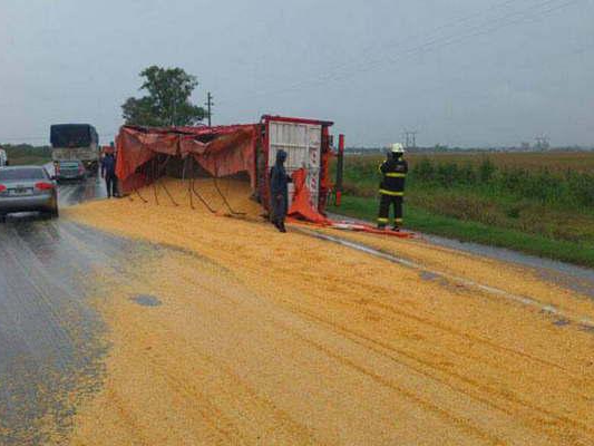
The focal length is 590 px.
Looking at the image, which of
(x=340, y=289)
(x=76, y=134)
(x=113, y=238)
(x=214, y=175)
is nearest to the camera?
(x=340, y=289)

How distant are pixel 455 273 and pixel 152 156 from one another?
1431 cm

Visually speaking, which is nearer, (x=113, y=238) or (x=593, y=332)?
(x=593, y=332)

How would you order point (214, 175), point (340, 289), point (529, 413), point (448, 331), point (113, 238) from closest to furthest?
point (529, 413) → point (448, 331) → point (340, 289) → point (113, 238) → point (214, 175)

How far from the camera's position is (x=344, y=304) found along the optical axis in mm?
6768

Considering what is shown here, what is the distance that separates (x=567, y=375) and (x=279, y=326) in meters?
2.64

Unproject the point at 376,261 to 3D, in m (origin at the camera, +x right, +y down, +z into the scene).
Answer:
(1.26, 0.61, 9.43)

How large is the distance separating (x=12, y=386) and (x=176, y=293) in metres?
2.80

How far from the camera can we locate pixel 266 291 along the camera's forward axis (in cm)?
733

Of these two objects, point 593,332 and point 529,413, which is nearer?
point 529,413

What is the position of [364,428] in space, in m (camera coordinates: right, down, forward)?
(0.44, 1.34, 3.84)

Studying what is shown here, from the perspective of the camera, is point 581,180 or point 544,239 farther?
point 581,180

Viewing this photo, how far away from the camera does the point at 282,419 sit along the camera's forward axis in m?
3.95

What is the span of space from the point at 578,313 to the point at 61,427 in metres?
5.55

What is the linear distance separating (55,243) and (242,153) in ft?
20.2

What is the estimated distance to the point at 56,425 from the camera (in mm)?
3858

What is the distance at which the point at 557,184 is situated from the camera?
72.2ft

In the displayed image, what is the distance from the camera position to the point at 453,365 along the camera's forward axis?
497 cm

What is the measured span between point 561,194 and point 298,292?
1651 cm

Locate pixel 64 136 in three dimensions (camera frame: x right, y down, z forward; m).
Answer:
(-13.90, -5.15, 34.97)

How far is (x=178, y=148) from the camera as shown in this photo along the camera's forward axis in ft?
61.4

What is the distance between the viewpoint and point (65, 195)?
24.7 m

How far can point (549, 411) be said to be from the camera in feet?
13.6
